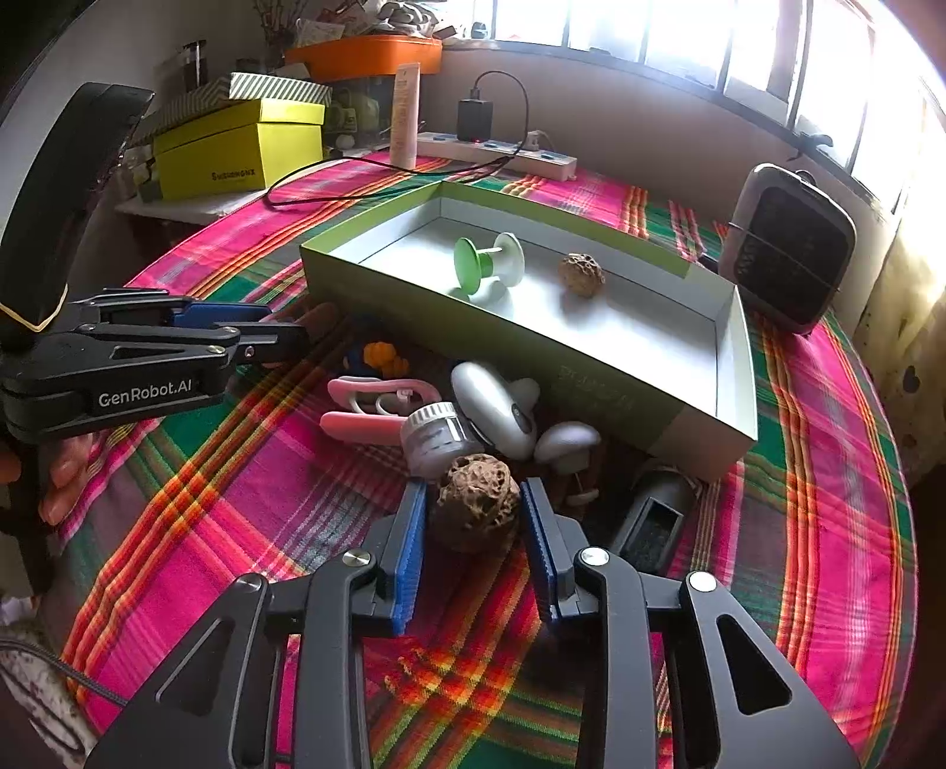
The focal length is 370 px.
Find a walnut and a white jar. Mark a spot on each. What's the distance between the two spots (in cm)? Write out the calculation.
Walnut: at (579, 271), depth ~ 20.0 cm
White jar: at (438, 433), depth ~ 12.0 cm
Offset across the image ~ 11.5 cm
Depth offset = 20.0 - 12.0 = 8.0 cm
Total distance = sqrt(offset across the image**2 + depth offset**2) = sqrt(11.5**2 + 8.0**2) = 14.0 cm
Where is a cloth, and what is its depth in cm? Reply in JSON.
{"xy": [195, 500], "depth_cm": 11.6}
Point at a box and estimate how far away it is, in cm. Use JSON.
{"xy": [241, 148], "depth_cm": 31.6}
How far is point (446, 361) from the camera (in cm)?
17.2
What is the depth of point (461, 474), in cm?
10.9
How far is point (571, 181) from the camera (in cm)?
41.0
